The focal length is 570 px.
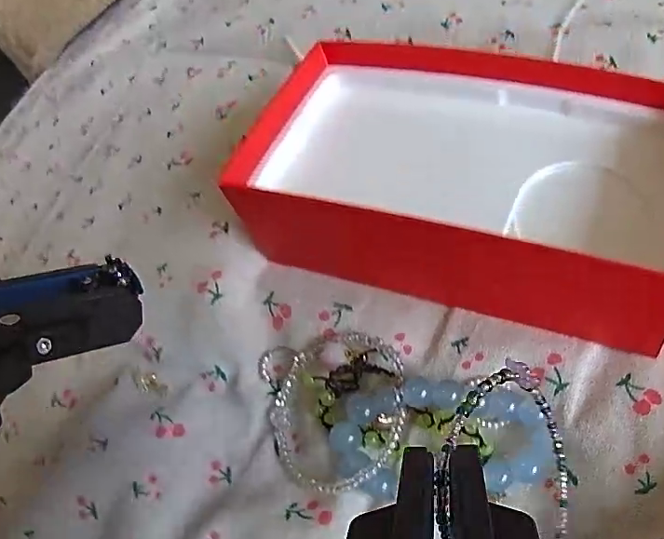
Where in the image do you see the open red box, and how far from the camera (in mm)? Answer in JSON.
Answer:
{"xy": [460, 258], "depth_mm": 192}

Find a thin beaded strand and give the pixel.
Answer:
(556,454)

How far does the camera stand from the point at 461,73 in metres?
0.24

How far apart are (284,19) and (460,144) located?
0.19 m

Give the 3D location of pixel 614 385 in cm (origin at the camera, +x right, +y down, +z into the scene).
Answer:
(10.2, 4.2, 18.8)

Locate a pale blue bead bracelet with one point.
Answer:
(440, 424)

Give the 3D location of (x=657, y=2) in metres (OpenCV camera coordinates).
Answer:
(0.191, -0.173, 0.287)

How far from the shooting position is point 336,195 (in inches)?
9.19

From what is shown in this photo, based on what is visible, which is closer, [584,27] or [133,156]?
[584,27]

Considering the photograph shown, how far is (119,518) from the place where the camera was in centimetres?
22.0

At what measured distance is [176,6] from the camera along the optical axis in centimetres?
48.2

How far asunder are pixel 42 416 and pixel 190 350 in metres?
0.10

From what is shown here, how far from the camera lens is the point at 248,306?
259mm

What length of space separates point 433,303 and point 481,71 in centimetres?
10.2

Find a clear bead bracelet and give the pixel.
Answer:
(291, 407)

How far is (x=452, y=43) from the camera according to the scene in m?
0.30

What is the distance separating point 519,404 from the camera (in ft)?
0.64

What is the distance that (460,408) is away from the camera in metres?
0.20

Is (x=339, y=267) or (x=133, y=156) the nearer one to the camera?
(x=339, y=267)

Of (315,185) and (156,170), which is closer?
(315,185)
